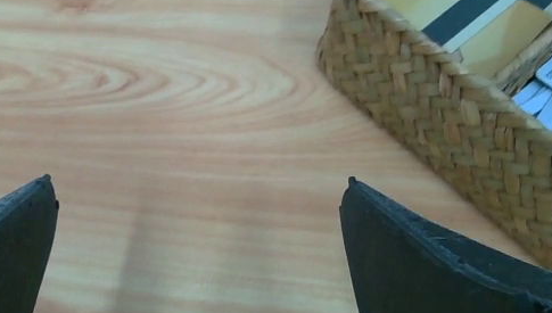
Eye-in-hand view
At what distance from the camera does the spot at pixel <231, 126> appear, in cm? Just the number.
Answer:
24.6
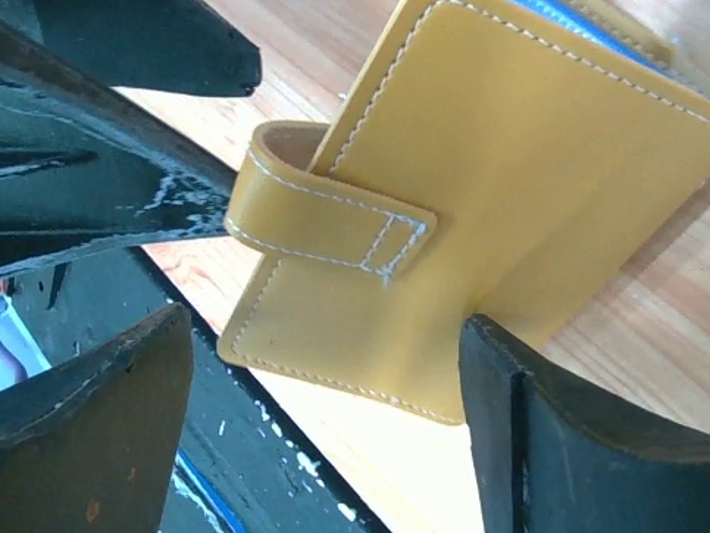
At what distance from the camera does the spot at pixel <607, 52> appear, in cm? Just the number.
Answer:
10.7
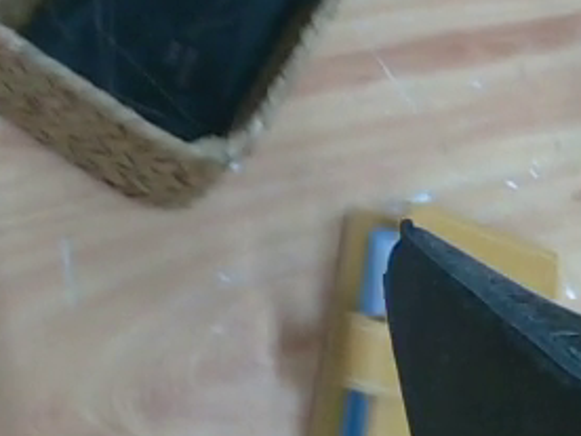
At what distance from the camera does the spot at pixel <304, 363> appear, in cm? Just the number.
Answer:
32.2
